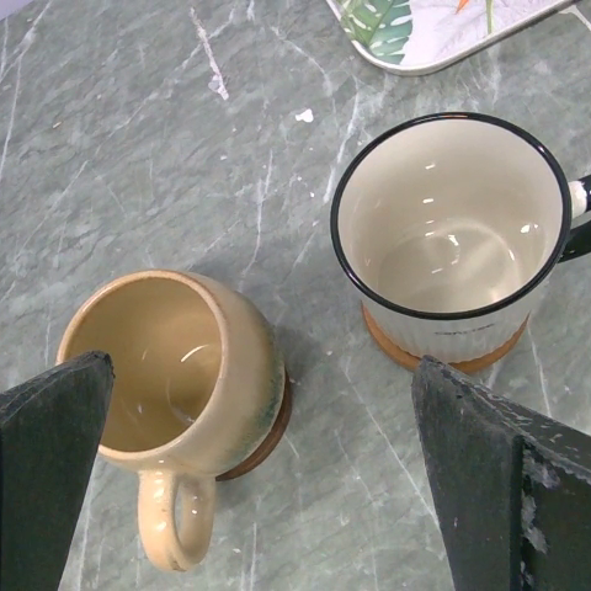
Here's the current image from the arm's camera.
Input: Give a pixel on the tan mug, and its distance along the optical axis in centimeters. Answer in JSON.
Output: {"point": [171, 371], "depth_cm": 30.4}
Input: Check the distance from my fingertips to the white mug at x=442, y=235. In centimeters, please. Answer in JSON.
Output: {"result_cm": 17.3}
